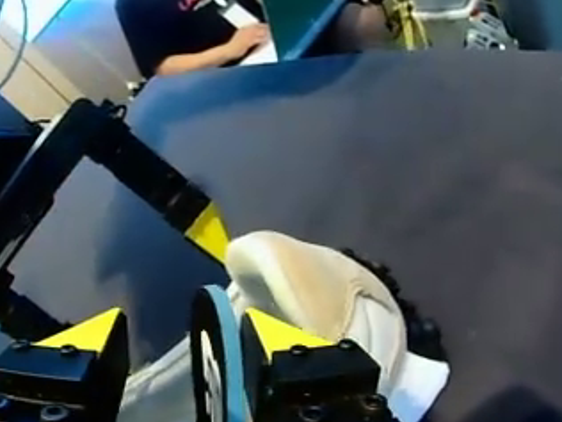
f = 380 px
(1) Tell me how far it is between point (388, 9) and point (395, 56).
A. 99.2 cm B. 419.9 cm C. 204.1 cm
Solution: C
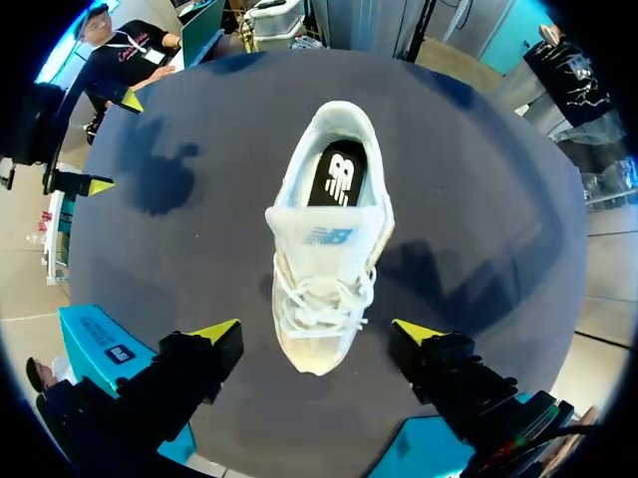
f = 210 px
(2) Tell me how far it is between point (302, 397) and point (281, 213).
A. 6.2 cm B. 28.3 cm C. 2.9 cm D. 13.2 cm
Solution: B
